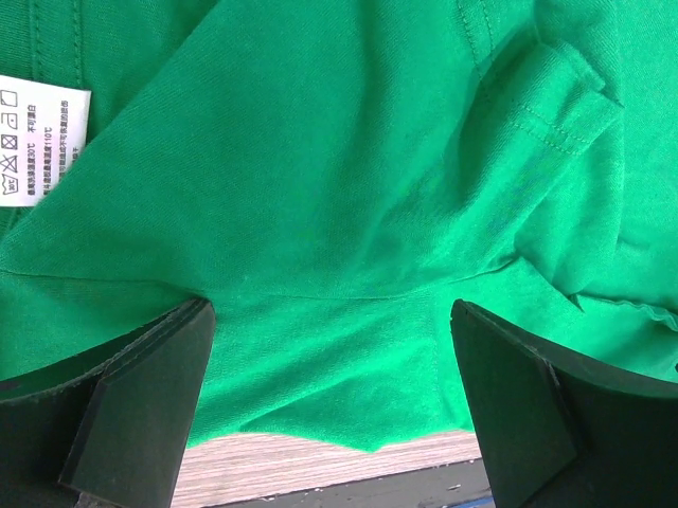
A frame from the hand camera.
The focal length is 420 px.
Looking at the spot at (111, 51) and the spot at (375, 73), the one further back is the spot at (375, 73).
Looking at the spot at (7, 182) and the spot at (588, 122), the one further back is the spot at (588, 122).
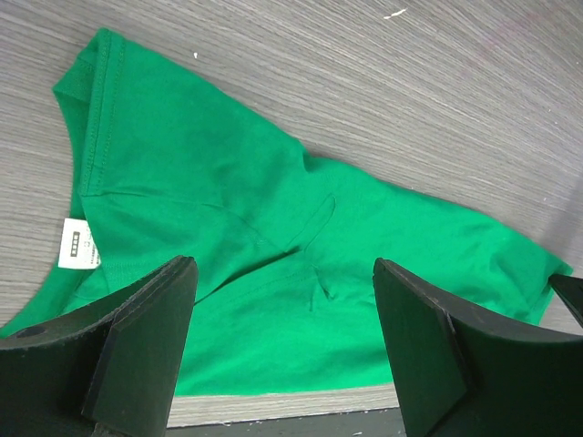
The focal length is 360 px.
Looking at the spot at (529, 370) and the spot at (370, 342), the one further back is the spot at (370, 342).
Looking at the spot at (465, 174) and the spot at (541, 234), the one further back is the spot at (541, 234).
